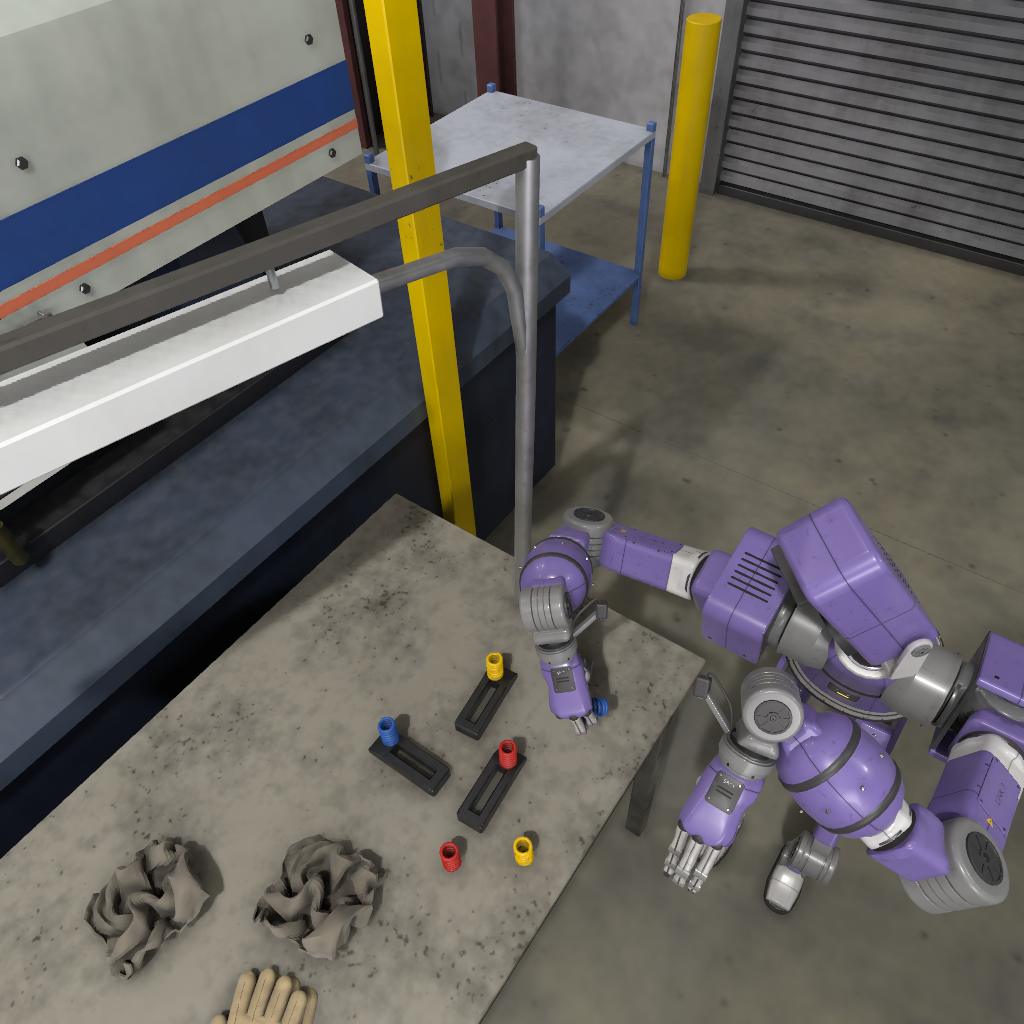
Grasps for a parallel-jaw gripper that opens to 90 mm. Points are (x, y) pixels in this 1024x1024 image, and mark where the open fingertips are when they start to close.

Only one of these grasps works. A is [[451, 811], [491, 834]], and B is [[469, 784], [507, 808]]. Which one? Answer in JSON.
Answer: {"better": "B", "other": "off_balance"}

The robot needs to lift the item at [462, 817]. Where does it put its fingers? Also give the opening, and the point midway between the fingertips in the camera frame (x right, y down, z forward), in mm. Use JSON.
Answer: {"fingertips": [[476, 774], [508, 804]], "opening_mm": 80, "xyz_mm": [-34, 486, 1386]}

